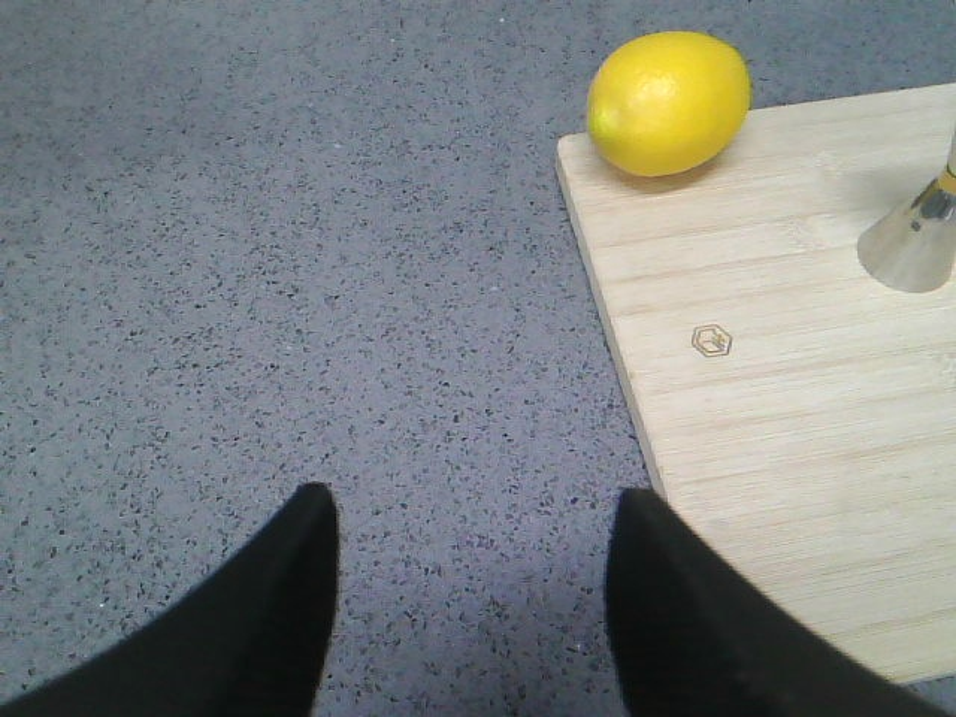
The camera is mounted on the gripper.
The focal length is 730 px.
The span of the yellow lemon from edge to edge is 7 cm.
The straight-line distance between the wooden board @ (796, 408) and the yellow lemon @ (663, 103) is 14 cm.
